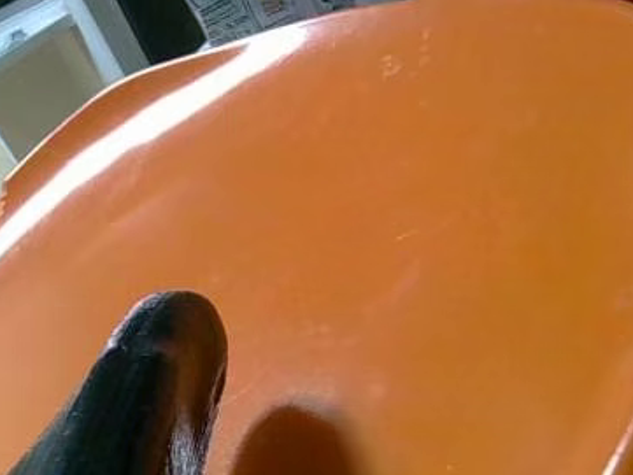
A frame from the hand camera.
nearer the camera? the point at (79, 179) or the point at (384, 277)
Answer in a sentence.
The nearer one is the point at (384, 277).
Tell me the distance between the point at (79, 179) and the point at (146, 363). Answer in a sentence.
They're about 167mm apart.
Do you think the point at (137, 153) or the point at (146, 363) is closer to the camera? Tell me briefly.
the point at (146, 363)
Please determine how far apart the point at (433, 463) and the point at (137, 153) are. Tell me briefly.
Looks like 159mm.
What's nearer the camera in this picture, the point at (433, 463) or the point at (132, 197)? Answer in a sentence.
The point at (433, 463) sits closer.
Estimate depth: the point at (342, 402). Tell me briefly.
Maybe 98mm.
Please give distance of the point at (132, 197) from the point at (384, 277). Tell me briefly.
112mm or so.
